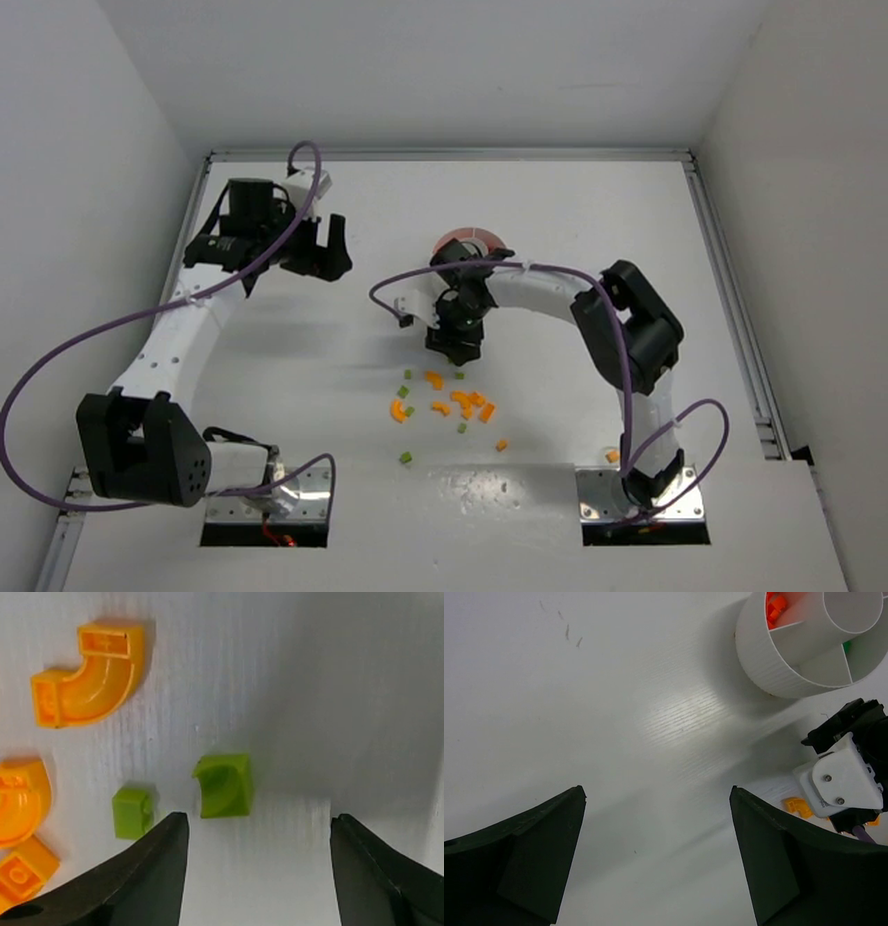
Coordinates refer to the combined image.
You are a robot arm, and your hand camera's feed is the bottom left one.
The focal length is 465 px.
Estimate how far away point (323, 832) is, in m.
0.154
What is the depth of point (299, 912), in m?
0.169
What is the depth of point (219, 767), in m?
0.143
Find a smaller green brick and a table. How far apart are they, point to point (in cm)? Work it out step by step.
Smaller green brick: at (132, 809), depth ≈ 15.4 cm
Table: at (258, 818), depth ≈ 15.5 cm
Gap across the image ≈ 4.2 cm
Depth gap = 15.5 − 15.4 = 0.1 cm
Distance = √(gap across the image² + depth gap²) = √(4.2² + 0.1²) = 4.2 cm
